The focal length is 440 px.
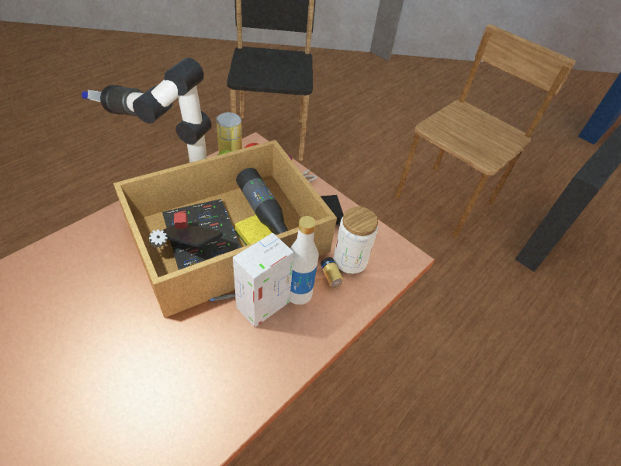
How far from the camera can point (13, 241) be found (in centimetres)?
202.5

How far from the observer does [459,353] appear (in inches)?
72.70

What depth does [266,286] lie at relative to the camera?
824 mm

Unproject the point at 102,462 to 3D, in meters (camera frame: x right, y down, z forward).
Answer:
(-0.340, 0.375, 0.717)

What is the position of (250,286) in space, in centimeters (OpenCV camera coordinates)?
(-11.0, 9.7, 80.3)

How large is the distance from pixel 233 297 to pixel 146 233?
27.7 centimetres

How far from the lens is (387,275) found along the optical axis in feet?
3.35

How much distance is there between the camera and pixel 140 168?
241.8 cm

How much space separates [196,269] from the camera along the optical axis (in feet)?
2.75

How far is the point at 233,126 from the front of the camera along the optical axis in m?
1.15

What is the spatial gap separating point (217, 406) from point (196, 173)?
21.13 inches

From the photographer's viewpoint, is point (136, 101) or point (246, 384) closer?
point (246, 384)

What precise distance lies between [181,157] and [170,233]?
1651 millimetres

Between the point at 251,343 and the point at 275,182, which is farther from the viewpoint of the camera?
the point at 275,182

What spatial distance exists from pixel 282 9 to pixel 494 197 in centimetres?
153.5

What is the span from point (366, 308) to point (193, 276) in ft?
1.22

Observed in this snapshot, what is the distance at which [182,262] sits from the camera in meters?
0.97

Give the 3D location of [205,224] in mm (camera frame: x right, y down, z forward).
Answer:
(-251, -19, 1048)

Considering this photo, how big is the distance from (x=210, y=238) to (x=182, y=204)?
221mm

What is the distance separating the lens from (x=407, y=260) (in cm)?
105.5

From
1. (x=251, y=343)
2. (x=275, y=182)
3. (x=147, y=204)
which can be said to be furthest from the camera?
(x=275, y=182)

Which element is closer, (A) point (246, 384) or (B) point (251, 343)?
(A) point (246, 384)

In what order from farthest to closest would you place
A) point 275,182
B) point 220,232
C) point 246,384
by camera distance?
point 275,182 > point 220,232 > point 246,384
